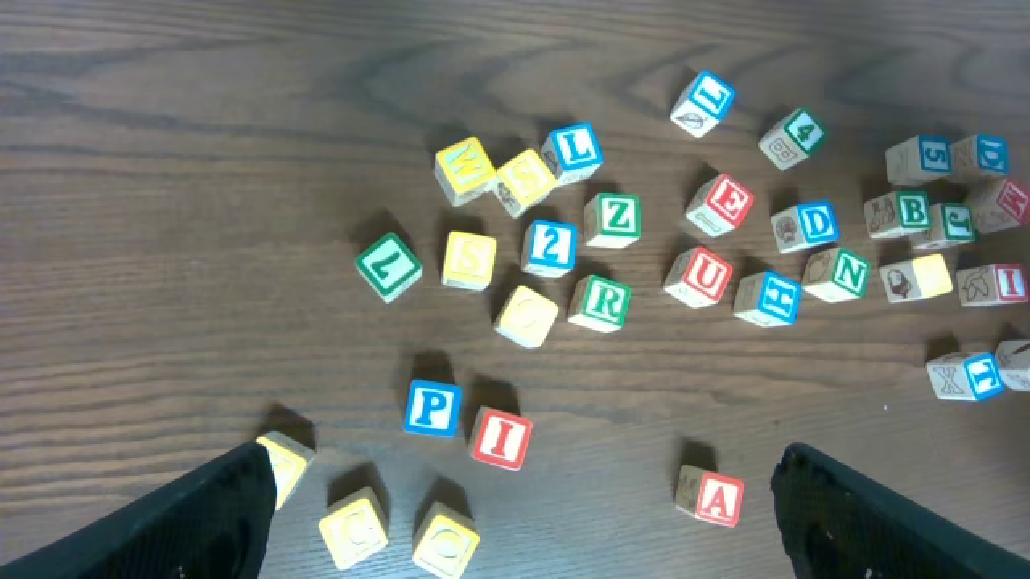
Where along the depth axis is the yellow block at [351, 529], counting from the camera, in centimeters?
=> 29.1 cm.
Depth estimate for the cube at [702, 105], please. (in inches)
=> 14.9 in.
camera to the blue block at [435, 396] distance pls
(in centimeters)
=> 31.1 cm.
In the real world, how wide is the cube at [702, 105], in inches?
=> 1.4 in.
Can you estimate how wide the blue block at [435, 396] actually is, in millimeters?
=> 29 mm.
